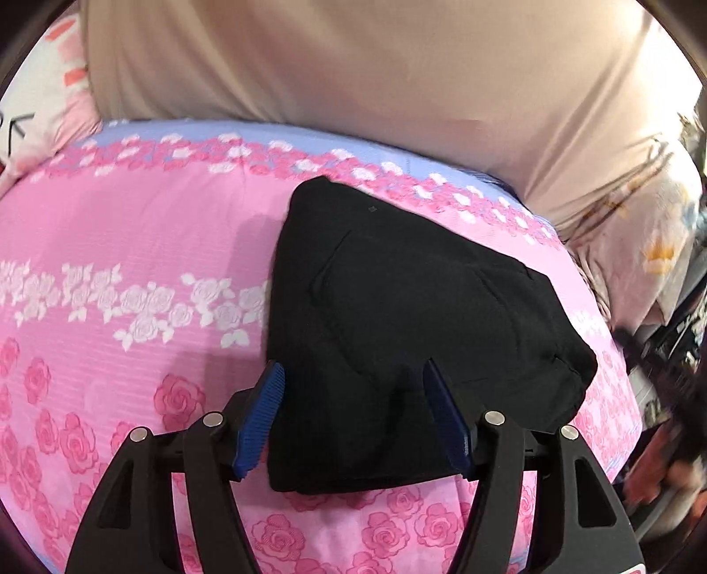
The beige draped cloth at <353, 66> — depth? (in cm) 31.4 centimeters.
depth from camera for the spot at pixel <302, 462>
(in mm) 111 millimeters.
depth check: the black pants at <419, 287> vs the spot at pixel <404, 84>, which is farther The spot at pixel <404, 84>.
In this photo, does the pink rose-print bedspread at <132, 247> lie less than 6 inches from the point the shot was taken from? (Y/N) N.
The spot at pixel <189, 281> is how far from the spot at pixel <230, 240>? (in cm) 6.0 centimeters.
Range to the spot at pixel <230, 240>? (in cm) 23.5 centimeters.
